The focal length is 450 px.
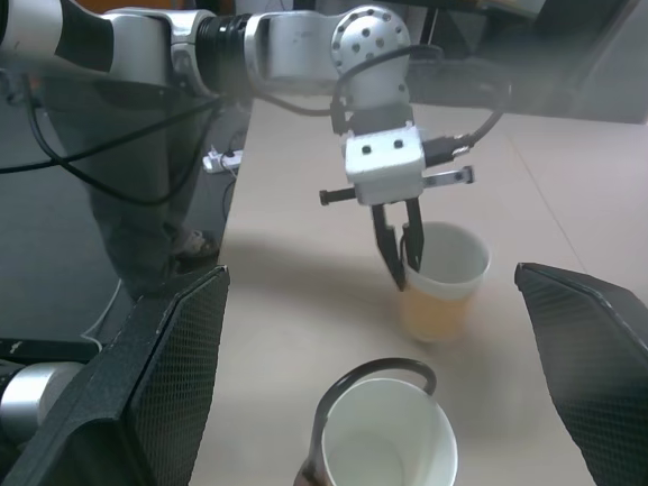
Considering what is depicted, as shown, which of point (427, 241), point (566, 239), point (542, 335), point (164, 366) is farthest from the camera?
point (566, 239)

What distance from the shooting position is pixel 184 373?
0.242ft

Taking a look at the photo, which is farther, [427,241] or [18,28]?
[427,241]

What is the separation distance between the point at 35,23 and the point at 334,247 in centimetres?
29.8

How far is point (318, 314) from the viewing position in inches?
15.54

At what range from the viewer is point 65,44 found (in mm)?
292

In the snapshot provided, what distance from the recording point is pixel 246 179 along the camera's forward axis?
1.701 feet

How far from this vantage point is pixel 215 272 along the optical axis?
9.6 centimetres

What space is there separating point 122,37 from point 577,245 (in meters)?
0.500

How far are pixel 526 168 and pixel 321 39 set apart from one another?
403 millimetres

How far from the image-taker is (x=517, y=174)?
1.935 ft

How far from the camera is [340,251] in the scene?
450 millimetres

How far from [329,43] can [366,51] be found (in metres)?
0.031

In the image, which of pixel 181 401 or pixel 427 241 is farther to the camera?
pixel 427 241

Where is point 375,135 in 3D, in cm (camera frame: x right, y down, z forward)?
(3.6, -7.4, 30.2)

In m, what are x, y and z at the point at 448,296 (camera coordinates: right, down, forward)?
(0.095, 0.041, 0.336)

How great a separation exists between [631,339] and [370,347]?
31.8 centimetres

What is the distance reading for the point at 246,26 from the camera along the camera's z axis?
1.059 feet

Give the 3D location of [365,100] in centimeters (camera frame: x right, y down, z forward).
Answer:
(2.9, -10.0, 30.7)

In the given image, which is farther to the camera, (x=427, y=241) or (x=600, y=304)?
(x=427, y=241)

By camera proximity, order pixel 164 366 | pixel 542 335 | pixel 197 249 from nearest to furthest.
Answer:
pixel 164 366
pixel 542 335
pixel 197 249

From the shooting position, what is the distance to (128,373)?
63 mm
